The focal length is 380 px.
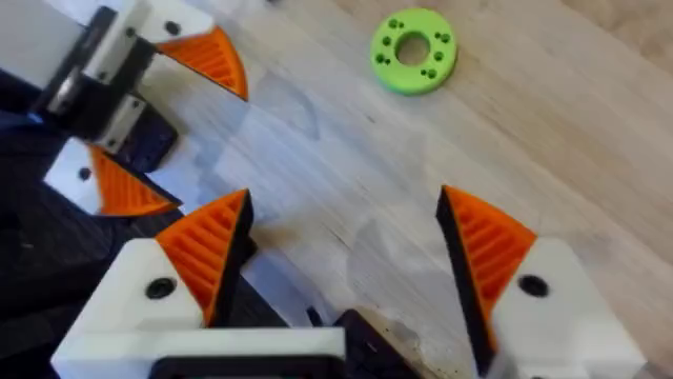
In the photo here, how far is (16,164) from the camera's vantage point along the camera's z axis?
1596mm

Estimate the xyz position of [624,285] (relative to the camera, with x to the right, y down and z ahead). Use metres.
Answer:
(0.270, 0.098, 0.367)

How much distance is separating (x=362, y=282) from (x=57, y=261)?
5.287 ft

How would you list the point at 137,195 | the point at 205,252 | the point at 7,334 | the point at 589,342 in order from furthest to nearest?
the point at 7,334, the point at 137,195, the point at 205,252, the point at 589,342

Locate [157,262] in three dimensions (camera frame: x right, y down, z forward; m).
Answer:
(-0.060, 0.026, 0.125)

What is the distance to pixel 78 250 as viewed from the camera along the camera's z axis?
4.945 ft

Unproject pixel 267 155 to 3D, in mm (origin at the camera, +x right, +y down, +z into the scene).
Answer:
(-88, -34, 459)

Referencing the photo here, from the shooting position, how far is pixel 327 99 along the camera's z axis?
17.47 inches

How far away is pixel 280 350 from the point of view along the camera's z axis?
0.305 ft

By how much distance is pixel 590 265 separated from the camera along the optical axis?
0.374 meters

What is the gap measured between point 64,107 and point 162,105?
0.216 m

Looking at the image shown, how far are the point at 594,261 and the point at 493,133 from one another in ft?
0.517

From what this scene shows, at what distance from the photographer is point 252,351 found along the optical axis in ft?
0.306

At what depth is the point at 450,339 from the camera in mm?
401

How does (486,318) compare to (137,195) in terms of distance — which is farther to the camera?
(137,195)

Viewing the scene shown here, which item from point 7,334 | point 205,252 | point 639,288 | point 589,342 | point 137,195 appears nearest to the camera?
point 589,342

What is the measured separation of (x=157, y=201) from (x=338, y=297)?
0.228 meters

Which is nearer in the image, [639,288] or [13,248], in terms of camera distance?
[639,288]

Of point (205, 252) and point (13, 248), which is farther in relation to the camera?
point (13, 248)

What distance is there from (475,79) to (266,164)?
0.828 ft

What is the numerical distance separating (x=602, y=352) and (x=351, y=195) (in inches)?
13.32

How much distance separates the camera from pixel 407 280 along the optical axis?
41.4 centimetres

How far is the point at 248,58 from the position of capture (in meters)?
0.469
